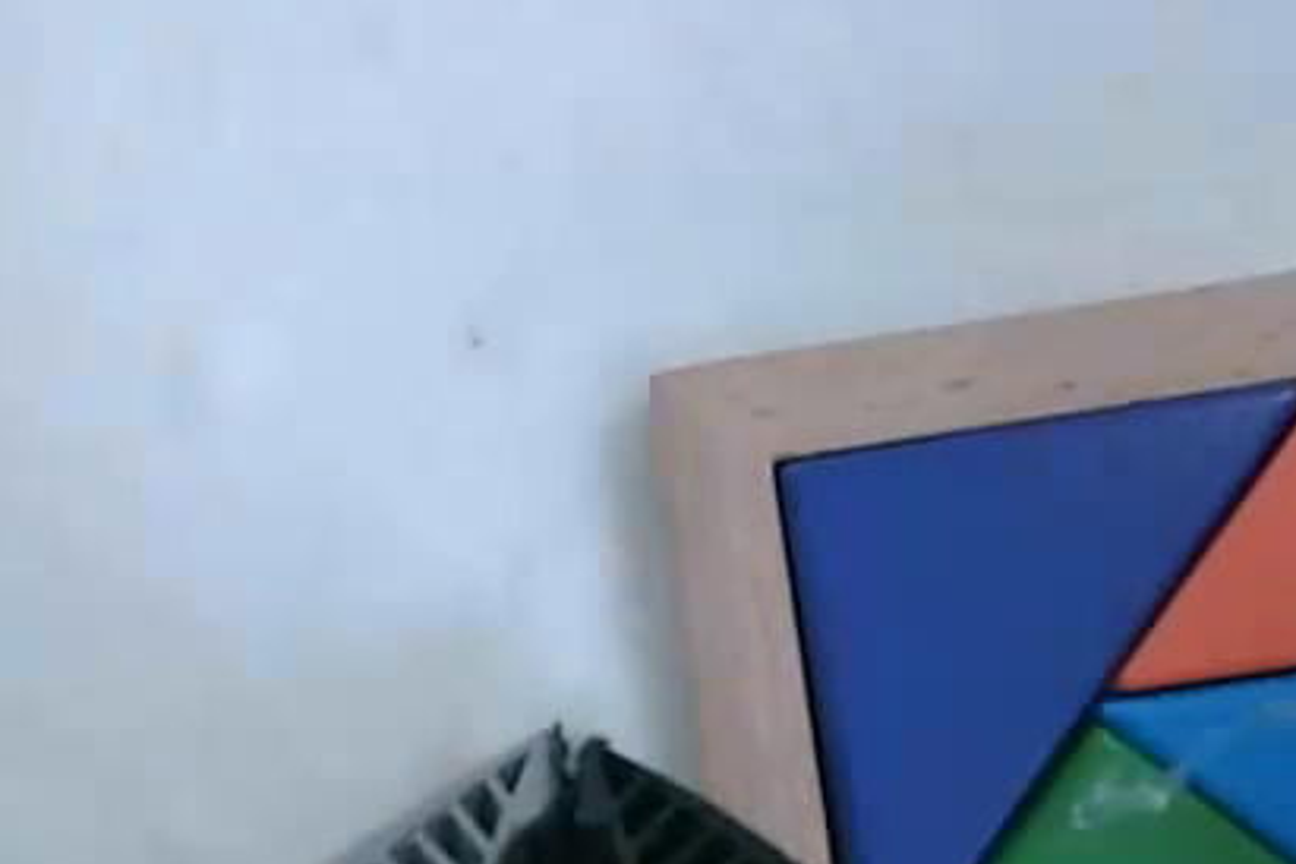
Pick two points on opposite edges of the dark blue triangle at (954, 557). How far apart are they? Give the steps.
Real size ≈ 3.4 cm
Edges: (813, 457), (1111, 669)
Apparent size = √((1111 − 813)² + (669 − 457)²) = 366 px
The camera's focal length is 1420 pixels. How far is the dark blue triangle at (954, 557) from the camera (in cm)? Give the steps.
Distance from the camera = focal length × real size / apparent size = 1420 × 3.4 / 366 = 13.2 cm
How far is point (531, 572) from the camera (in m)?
0.142
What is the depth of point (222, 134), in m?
0.146
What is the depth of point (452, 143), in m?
0.145
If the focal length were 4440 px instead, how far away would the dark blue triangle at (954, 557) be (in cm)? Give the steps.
Distance from the camera = focal length × real size / apparent size = 4440 × 3.4 / 366 = 41.2 cm
